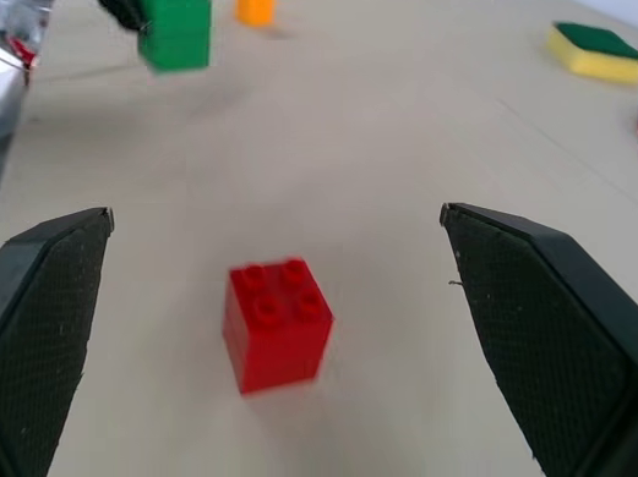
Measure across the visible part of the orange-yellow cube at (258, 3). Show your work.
Physical size ≈ 4.2 cm
Edge pixels: (236, 3), (274, 3)
Apparent size = 274 - 236 = 38 px
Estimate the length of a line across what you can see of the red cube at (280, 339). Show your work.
Physical size ≈ 4.7 cm
Edge pixels: (265, 265), (290, 382)
Apparent size = √((290 - 265)² + (382 - 265)²) = 120 px
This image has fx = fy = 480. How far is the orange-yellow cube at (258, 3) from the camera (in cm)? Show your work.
Distance = focal length · physical size / apparent size = 480 · 4.2 / 38 = 53.1 cm
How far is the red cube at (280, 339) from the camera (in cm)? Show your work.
Distance = focal length · physical size / apparent size = 480 · 4.7 / 120 = 18.8 cm
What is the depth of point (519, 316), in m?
0.075
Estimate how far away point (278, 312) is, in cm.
17.1
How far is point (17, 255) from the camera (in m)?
0.073
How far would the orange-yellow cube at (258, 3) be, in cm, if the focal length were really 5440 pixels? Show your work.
Distance = focal length · physical size / apparent size = 5440 · 4.2 / 38 = 601.3 cm
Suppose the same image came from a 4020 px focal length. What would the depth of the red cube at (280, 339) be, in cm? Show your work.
Distance = focal length · physical size / apparent size = 4020 · 4.7 / 120 = 157.4 cm
